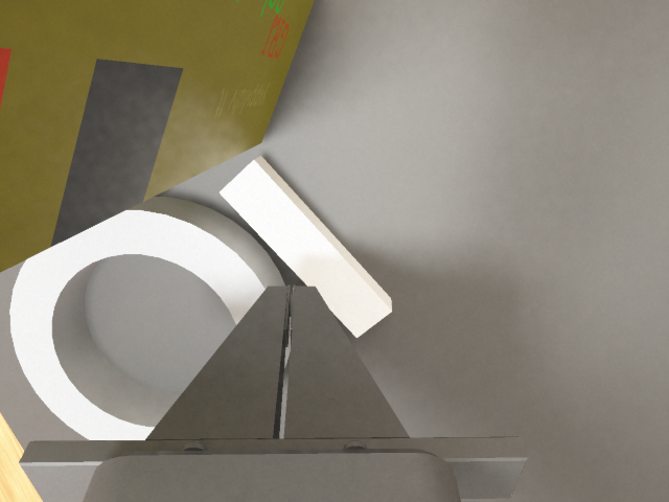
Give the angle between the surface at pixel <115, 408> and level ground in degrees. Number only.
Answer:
90
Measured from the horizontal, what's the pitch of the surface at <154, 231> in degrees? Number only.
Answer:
0
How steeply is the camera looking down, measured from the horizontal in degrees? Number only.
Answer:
72
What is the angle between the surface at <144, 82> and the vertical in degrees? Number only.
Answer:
0
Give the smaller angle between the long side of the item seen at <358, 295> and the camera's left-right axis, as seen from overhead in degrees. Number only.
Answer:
48
